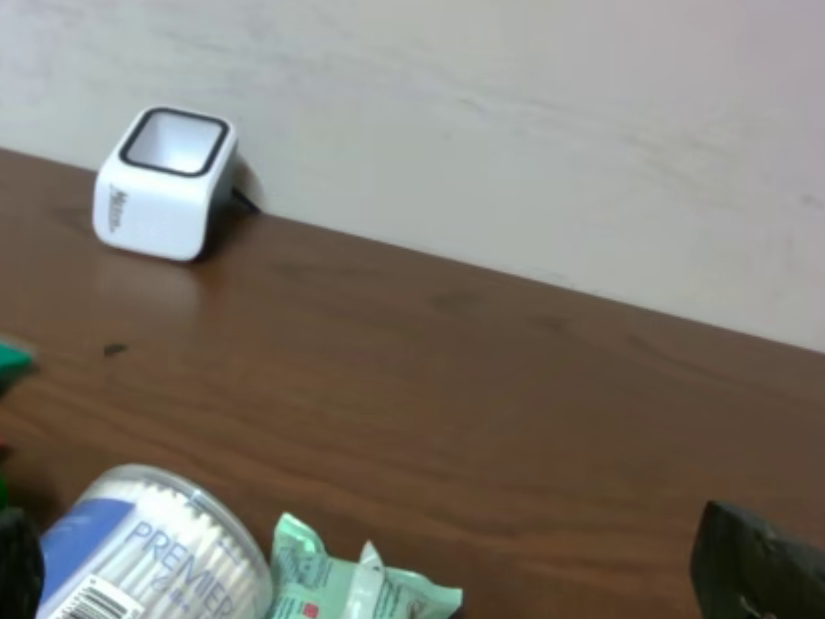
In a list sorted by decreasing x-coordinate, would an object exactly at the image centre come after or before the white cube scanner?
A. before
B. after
A.
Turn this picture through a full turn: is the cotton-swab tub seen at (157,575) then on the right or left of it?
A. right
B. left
B.
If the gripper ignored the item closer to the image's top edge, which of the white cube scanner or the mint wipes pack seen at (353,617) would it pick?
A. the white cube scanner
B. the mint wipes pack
B.
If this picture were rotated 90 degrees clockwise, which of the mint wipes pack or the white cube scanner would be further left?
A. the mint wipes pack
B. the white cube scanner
A.
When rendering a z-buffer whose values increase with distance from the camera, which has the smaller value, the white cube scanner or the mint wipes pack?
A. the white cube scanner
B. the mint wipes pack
B.
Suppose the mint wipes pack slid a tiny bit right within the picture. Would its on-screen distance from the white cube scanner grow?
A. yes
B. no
A.
